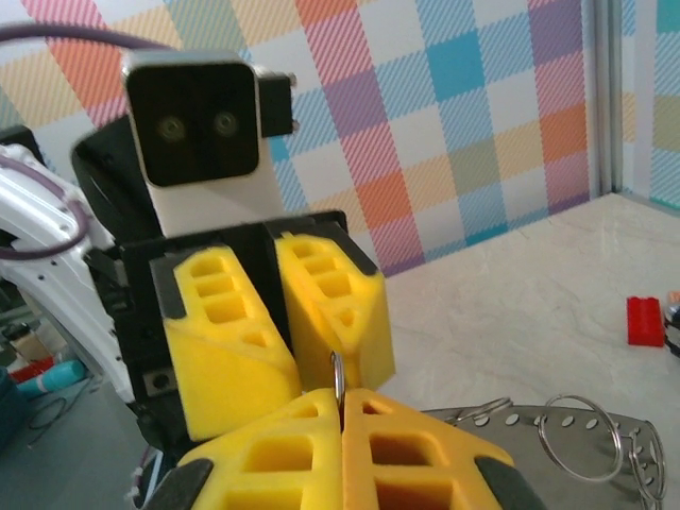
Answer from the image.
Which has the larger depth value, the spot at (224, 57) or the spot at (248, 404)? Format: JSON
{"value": "spot at (224, 57)"}

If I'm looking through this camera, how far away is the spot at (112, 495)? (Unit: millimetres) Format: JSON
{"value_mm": 522}

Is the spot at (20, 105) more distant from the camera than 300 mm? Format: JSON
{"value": true}

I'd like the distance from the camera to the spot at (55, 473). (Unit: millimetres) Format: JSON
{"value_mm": 587}

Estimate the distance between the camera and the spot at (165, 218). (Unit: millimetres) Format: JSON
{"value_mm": 159}

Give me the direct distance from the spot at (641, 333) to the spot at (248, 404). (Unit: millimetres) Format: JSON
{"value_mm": 509}

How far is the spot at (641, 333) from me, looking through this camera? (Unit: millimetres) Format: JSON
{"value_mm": 456}

